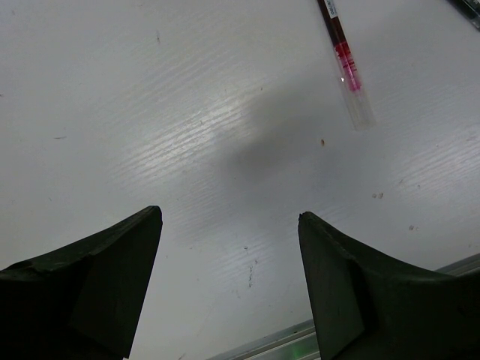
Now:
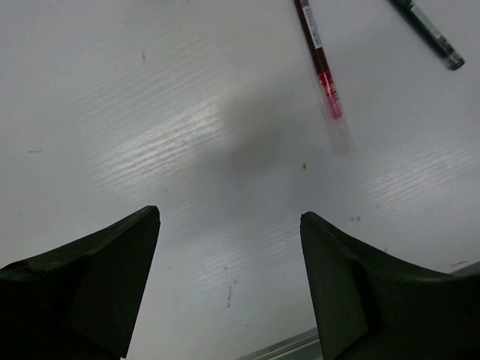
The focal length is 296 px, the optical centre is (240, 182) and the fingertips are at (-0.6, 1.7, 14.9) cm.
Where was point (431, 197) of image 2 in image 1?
[460, 171]
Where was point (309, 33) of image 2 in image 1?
[324, 4]
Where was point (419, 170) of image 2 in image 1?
[446, 143]
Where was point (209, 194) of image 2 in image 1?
[229, 183]
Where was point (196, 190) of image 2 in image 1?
[217, 181]
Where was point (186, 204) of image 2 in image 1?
[207, 196]
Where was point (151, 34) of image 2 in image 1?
[165, 15]
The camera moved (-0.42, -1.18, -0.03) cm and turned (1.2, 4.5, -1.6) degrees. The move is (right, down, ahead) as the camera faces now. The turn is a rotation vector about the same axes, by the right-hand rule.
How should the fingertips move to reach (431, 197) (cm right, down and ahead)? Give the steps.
Same point in image 1: (460, 171)
Lens distortion: small
With the camera's turn undone = (460, 171) rotated by (-1.2, -4.5, 1.6) degrees = (426, 183)
Shift in y = 183 - 197 = -14 px
Pixels from centre = 183 - 182 = 1 px
Depth = (focal length · move down - pixels from centre · move ahead) / shift = (296 · (-1.18) - 1 · (-0.03)) / (-14) = (-349.28 - (-0.03)) / (-14) = -349.25 / (-14) = 24.9 cm
Right of the camera ≈ 16.4 cm
Down from the camera ≈ 1.3 cm
From the fingertips = (right, down, depth) - fingertips = (16.4, 1.3, 24.9) - (-0.6, 1.7, 14.9) = (17.0, -0.4, 10.0) cm
Would the fingertips close on that exact spot? no
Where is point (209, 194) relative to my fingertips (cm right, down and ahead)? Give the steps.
Same point in image 1: (229, 183)
Lens distortion: small
With the camera's turn undone = (229, 183) rotated by (-1.2, -4.5, 1.6) degrees = (205, 189)
Shift in y = 189 - 194 = -5 px, too small to triangulate
Depth ≈ 24.1 cm
Right of the camera = (x - centre x) · depth / focal length = (209 - 240) · 24.1 / 296 = -2.5 cm
Down from the camera = (y - centre y) · depth / focal length = (194 - 182) · 24.1 / 296 = 1.0 cm
From the fingertips = (right, down, depth) - fingertips = (-2.5, 1.0, 24.1) - (-0.6, 1.7, 14.9) = (-1.9, -0.7, 9.2) cm
Would the fingertips close on that exact spot? no
